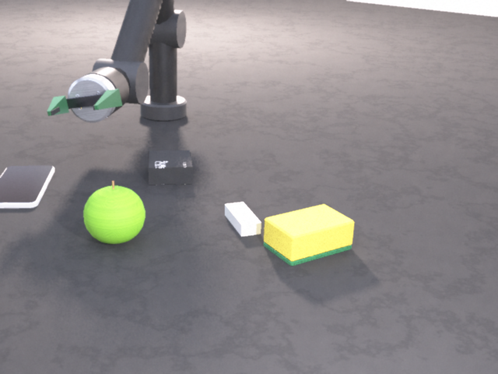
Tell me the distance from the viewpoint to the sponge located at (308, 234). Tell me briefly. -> It's roughly 0.79 m from the lens.
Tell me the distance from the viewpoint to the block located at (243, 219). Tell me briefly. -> It's roughly 0.88 m from the lens.
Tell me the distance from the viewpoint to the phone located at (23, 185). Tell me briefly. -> It's roughly 0.98 m from the lens.
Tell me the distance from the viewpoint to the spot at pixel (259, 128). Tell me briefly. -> It's roughly 1.33 m from the lens.
